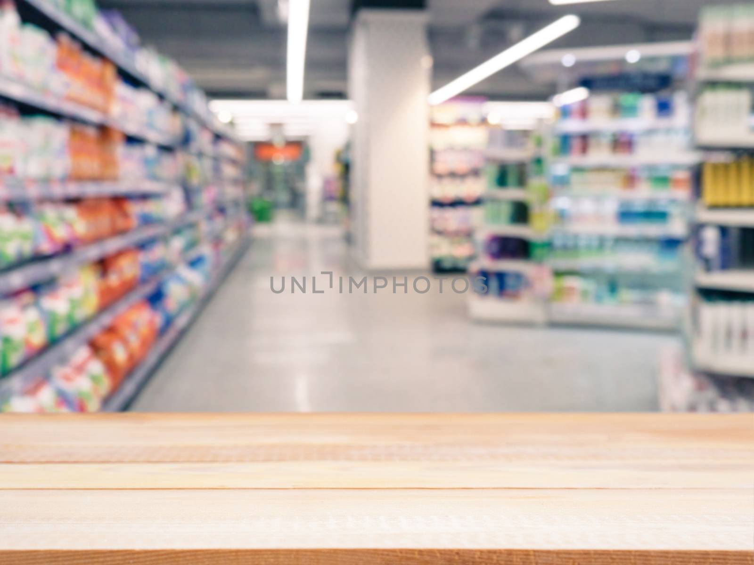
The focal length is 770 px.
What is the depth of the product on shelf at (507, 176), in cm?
642.6
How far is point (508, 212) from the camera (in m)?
6.44
